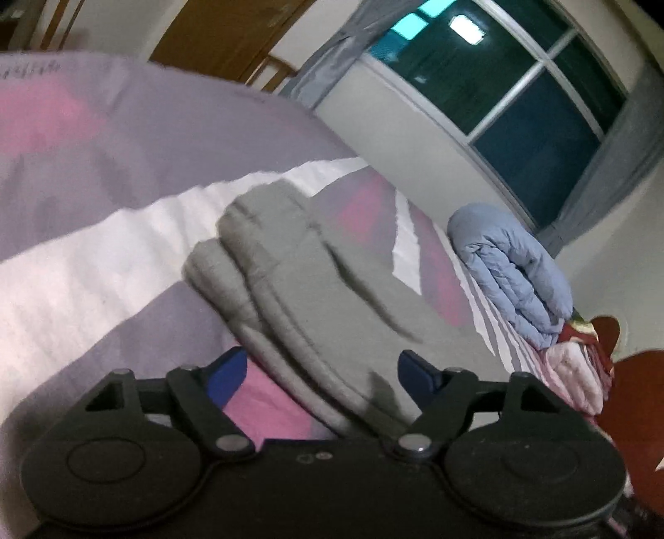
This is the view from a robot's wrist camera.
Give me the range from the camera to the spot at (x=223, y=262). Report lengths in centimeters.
The depth of the spot at (x=223, y=262) is 15.6 cm.

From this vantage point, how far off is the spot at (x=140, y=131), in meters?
The spot at (x=140, y=131) has a depth from the camera of 0.210 m.

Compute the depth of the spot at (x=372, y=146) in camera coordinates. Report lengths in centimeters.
From where the picture was taken, the spot at (x=372, y=146) is about 157.9 cm away.

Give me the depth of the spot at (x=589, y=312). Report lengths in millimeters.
The distance from the camera to the spot at (x=589, y=312) is 1343 mm.

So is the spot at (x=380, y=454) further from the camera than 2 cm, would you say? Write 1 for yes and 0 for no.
1

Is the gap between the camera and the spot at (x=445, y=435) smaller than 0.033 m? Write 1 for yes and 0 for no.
0

